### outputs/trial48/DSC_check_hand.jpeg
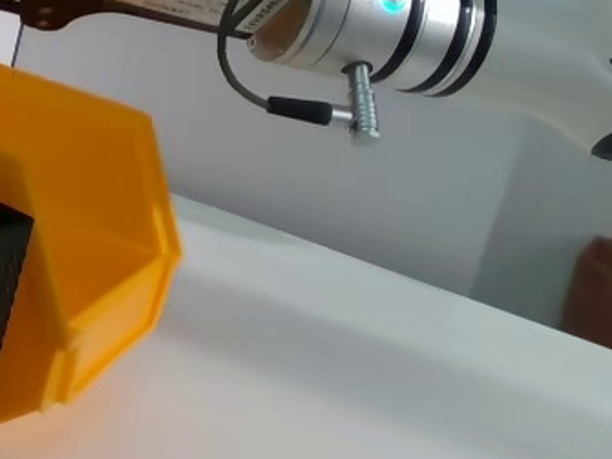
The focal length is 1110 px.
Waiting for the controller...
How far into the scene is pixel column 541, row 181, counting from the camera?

About 2.818 m.

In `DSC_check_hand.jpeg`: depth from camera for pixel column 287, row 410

About 0.550 m.

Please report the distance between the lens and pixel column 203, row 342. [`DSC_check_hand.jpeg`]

About 0.598 m.

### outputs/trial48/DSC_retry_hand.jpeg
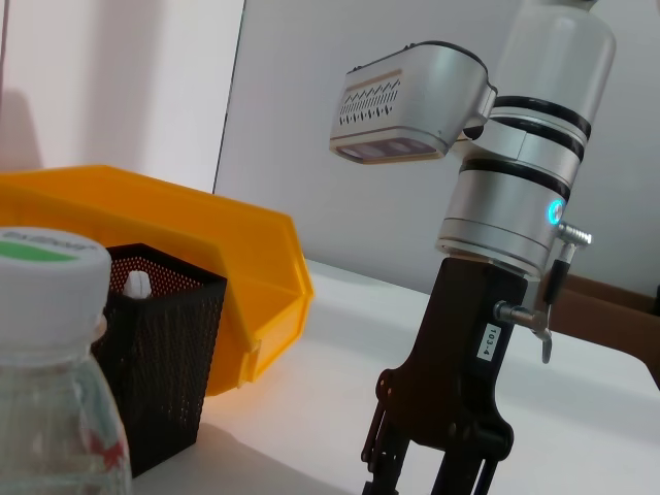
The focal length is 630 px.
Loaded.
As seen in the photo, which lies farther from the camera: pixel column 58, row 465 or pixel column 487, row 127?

Pixel column 487, row 127.

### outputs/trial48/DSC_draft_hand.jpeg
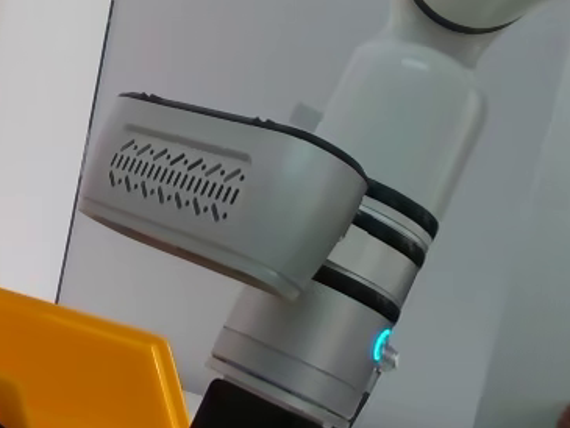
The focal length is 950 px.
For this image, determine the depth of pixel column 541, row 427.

About 2.762 m.

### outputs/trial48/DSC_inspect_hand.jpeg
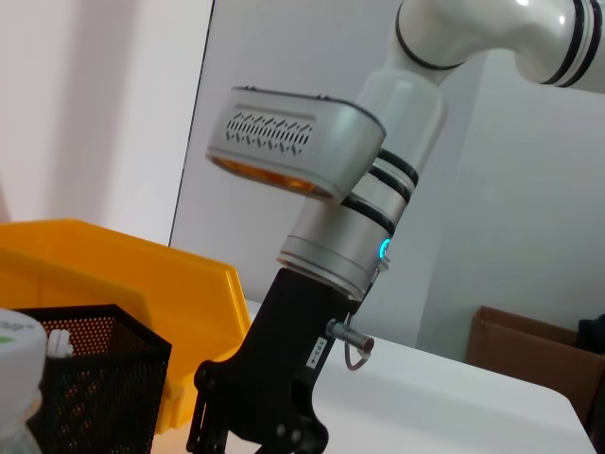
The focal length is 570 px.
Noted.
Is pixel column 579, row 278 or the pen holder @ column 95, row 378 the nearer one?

The pen holder @ column 95, row 378.

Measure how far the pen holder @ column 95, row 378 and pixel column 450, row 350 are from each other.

About 2.696 m.

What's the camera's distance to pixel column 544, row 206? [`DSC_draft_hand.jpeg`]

About 2.715 m.

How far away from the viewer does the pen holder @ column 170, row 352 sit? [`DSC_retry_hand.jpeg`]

About 0.340 m.

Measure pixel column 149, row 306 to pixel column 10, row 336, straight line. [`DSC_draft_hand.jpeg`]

About 0.365 m.

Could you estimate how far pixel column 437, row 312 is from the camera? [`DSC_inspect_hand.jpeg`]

About 2.795 m.

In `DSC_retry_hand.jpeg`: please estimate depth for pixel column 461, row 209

About 0.311 m.

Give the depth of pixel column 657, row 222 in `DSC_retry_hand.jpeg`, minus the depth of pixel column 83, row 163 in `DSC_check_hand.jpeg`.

2.102 m.

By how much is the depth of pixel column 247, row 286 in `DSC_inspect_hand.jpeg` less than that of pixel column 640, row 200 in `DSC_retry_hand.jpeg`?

1.720 m.

